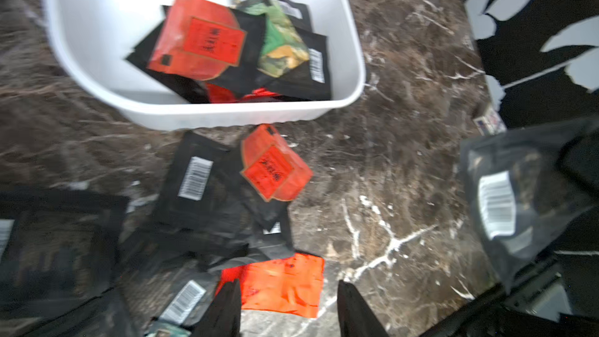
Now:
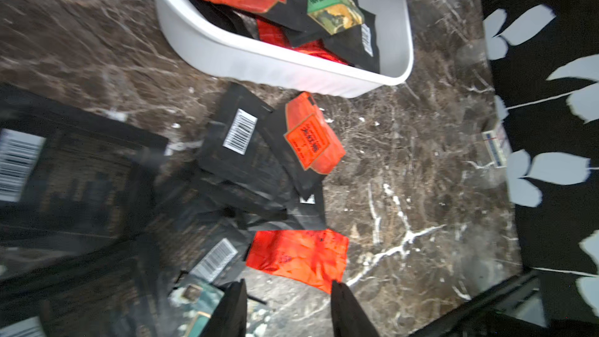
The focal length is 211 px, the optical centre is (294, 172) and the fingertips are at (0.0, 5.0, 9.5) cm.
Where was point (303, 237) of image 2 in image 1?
[270, 267]
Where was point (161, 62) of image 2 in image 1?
[116, 127]
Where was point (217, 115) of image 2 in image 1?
[174, 166]
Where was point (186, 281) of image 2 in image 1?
[155, 327]
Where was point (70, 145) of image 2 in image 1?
[37, 222]
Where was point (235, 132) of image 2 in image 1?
[190, 180]
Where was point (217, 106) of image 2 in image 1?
[174, 156]
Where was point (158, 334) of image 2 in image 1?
out of view
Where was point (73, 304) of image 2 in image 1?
out of view
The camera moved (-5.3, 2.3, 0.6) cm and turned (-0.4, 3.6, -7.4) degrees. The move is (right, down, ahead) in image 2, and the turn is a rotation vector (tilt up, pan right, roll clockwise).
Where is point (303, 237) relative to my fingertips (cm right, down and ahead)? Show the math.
Match in image 1: (270, 267)
Lens distortion: small
Without the rotation = (270, 267) rotated by (0.4, -3.6, 7.4) degrees = (244, 262)
Parallax in x = 244 - 303 = -59 px
Pixels from centre = 244 - 294 = -50 px
Depth = (focal length * move right - pixels from centre * move ahead) / parallax = (211 * (-5.3) - (-50) * 0.6) / (-59) = (-1118.3 - (-30)) / (-59) = -1088.3 / (-59) = 18.4 cm
Right of the camera ≈ 0.8 cm
Down from the camera ≈ 5.3 cm
Offset = (right, down, depth) - fingertips = (0.8, 5.3, 18.4) - (0.0, 5.0, 9.5) = (0.8, 0.3, 8.9) cm
Between the fingers? no
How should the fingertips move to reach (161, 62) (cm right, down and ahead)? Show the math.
Match in image 1: (116, 127)
Lens distortion: small
Without the rotation = (116, 127) rotated by (0.4, -3.6, 7.4) degrees = (100, 98)
Parallax in x = 100 - 161 = -61 px
Pixels from centre = 100 - 294 = -194 px
Depth = (focal length * move right - pixels from centre * move ahead) / parallax = (211 * (-5.3) - (-194) * 0.6) / (-61) = (-1118.3 - (-116.4)) / (-61) = -1001.9 / (-61) = 16.4 cm
Right of the camera ≈ -10.3 cm
Down from the camera ≈ -8.0 cm
Offset = (right, down, depth) - fingertips = (-10.3, -8.0, 16.4) - (0.0, 5.0, 9.5) = (-10.3, -13.0, 6.9) cm
Between the fingers? no
